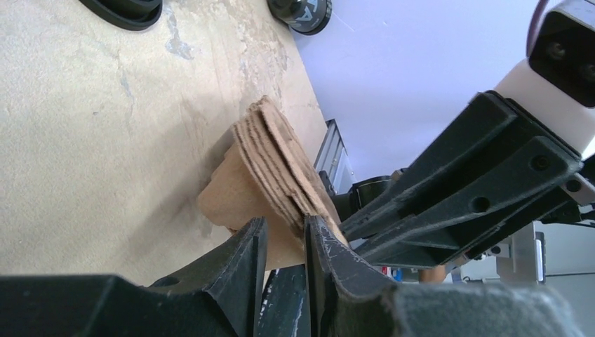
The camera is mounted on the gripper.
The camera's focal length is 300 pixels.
1. Pick the farther one: the spot at pixel [337, 135] or the spot at pixel [520, 222]. Answer in a sentence.
Ranking the spot at pixel [337, 135] and the spot at pixel [520, 222] by depth, the farther comes out as the spot at pixel [337, 135].
2. Which one is closer up, the spot at pixel [177, 281] or the spot at pixel [242, 178]? Answer in a sentence.
Between the spot at pixel [177, 281] and the spot at pixel [242, 178], the one that comes first in depth is the spot at pixel [177, 281].
3. How far off is the spot at pixel [71, 210] from whoever took this picture? Answer in a sentence.
The distance between the lens and the spot at pixel [71, 210] is 169mm.
4. Please tell me the depth of the spot at pixel [139, 299] as seen from the camera. Answer in a sentence.
Seen from the camera, the spot at pixel [139, 299] lies at a depth of 39mm.
5. Is the spot at pixel [462, 115] more distant from the camera than 110mm?
Yes.
6. I'd like to know the distance between the spot at pixel [71, 210] and the spot at pixel [242, 178]. Answer in a sentence.
The spot at pixel [71, 210] and the spot at pixel [242, 178] are 98mm apart.
7. Judging from the image, how far is the spot at pixel [177, 281] from the spot at pixel [462, 115]? Answer in a sentence.
Between the spot at pixel [177, 281] and the spot at pixel [462, 115], the distance is 163mm.
